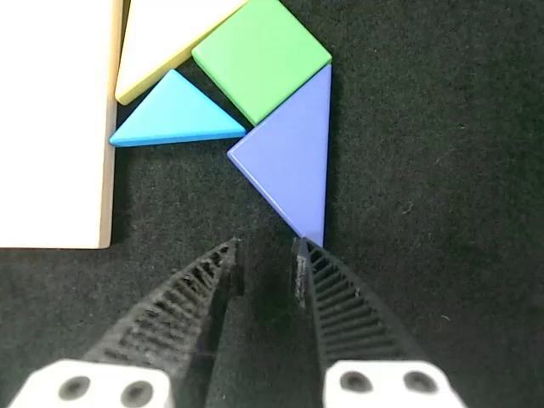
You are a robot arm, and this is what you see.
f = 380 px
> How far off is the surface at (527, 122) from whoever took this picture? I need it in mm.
139 millimetres.
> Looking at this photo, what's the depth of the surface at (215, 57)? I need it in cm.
13.5 centimetres.
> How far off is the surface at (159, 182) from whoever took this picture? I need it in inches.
5.5 inches.
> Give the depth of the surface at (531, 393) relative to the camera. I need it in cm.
13.4 centimetres.
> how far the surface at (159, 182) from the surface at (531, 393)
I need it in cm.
15.2 centimetres.
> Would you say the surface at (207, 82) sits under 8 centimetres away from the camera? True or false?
False.
